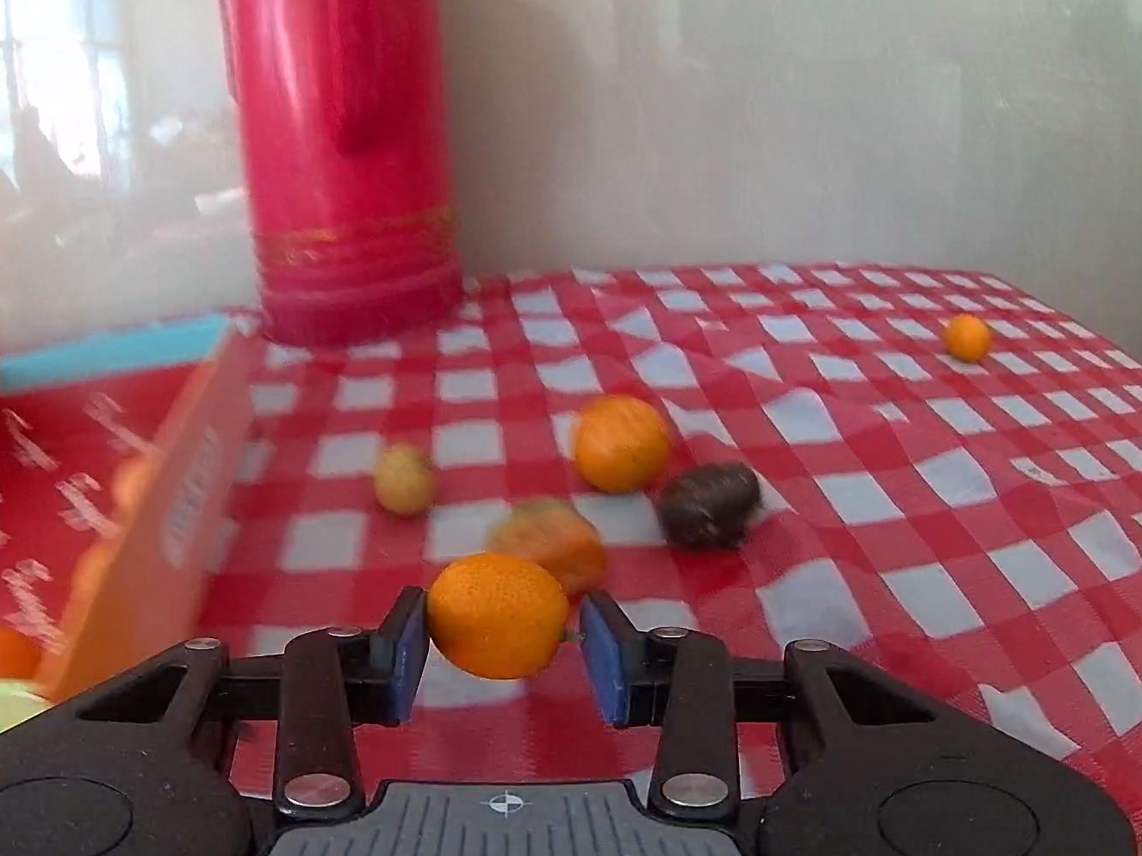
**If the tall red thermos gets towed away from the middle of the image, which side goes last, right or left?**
Right.

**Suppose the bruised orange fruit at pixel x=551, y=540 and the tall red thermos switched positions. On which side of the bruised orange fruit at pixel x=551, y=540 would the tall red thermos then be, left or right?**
Right.

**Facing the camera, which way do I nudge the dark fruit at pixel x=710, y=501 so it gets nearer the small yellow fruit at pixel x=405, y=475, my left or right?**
Right.

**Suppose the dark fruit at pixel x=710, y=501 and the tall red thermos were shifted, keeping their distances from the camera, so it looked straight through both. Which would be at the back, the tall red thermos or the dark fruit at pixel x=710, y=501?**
The tall red thermos.

